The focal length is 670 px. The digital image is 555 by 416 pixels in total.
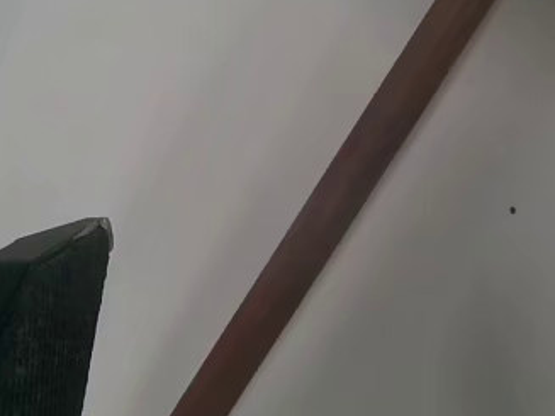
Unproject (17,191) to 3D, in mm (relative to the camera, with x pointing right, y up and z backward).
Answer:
(-92, 6, -238)

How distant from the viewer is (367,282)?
17.8 cm

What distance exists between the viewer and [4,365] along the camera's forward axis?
0.07 metres

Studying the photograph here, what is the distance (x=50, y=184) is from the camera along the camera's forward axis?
23.3cm

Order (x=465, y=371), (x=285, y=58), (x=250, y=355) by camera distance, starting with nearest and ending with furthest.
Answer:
(x=250, y=355) < (x=465, y=371) < (x=285, y=58)

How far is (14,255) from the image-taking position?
0.08m

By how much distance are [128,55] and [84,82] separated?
20mm

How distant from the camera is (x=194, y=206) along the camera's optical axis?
0.21m

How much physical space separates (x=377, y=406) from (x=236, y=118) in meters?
0.10

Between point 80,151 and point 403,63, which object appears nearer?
point 403,63

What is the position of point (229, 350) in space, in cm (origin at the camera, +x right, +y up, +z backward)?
(-0.9, -2.7, -13.0)

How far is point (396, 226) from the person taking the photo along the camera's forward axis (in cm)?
18.0

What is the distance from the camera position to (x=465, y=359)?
0.16m

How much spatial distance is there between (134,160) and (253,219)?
49mm

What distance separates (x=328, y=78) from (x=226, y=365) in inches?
4.12

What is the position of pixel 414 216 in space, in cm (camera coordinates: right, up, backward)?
(3.7, -0.2, -17.9)

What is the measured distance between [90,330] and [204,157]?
0.12m

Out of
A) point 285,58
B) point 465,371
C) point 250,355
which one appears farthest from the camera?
point 285,58

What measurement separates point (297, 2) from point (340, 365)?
0.378 ft

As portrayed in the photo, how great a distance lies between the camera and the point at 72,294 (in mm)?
87

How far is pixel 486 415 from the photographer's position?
0.15 m

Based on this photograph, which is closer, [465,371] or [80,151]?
[465,371]

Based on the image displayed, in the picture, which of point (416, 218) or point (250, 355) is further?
point (416, 218)
